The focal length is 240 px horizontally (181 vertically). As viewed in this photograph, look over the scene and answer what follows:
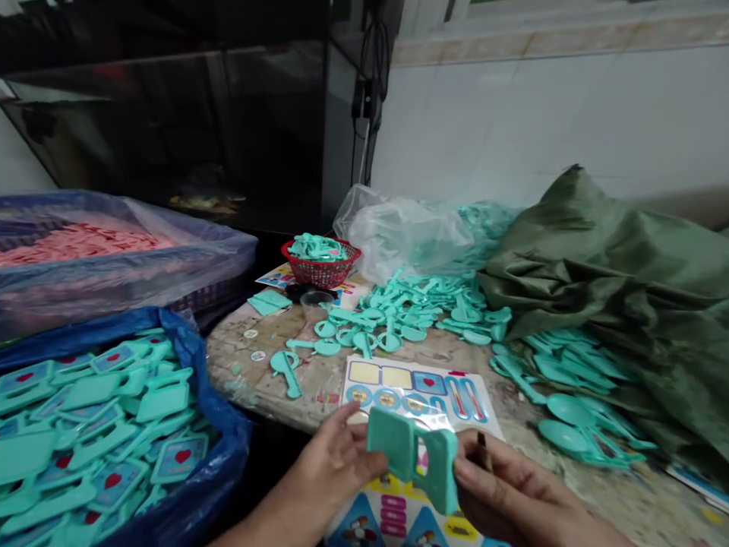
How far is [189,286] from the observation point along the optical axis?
486mm

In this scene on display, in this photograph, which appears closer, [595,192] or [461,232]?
[461,232]

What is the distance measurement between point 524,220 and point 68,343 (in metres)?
1.09

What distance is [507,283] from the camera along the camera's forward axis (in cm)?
53.0

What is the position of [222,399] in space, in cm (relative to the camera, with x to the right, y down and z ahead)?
(-18.8, 22.2, 28.2)

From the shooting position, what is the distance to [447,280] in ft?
2.10

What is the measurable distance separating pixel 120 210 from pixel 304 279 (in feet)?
2.86

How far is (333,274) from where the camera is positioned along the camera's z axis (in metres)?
0.55

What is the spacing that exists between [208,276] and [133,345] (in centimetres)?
25.6

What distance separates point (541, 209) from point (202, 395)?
38.00 inches

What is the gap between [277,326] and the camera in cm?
45.4

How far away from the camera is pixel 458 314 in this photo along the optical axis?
54.0cm

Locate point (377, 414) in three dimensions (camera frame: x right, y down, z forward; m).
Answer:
(0.011, 0.177, 0.224)

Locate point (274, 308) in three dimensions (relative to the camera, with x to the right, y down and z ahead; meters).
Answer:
(-0.201, 0.105, 0.500)

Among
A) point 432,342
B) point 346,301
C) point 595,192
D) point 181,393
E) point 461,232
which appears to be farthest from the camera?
point 595,192

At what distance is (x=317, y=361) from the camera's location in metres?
0.39

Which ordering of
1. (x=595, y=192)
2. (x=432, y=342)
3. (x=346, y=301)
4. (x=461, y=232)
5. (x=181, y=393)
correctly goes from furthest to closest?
(x=595, y=192) > (x=461, y=232) > (x=346, y=301) > (x=432, y=342) > (x=181, y=393)

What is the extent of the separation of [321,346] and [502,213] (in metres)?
0.84

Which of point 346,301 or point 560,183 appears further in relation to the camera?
point 560,183

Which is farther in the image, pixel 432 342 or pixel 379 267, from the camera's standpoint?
pixel 379 267

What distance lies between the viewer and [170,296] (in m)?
0.44

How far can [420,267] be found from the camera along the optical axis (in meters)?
0.73

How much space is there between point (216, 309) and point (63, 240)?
61.8cm
